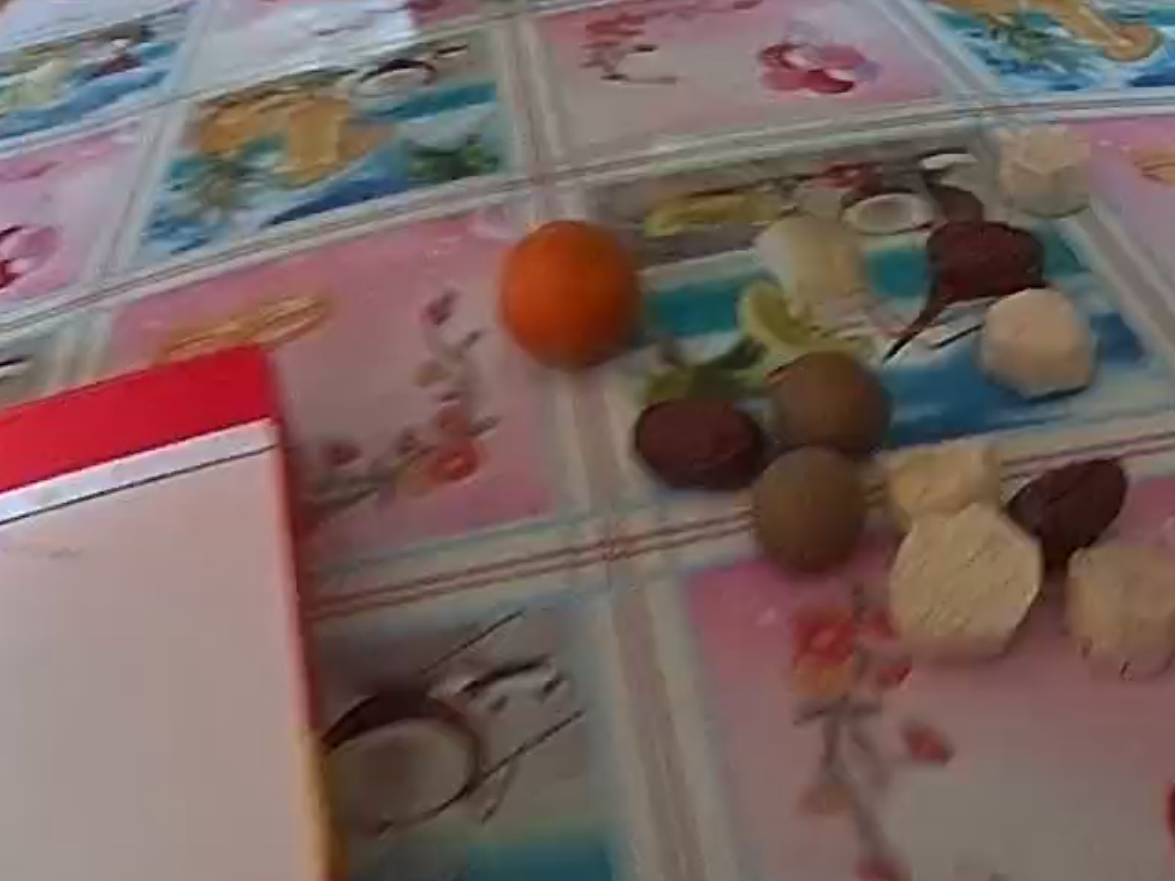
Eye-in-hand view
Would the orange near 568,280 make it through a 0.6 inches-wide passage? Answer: nope
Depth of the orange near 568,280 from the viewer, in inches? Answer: 9.6 inches
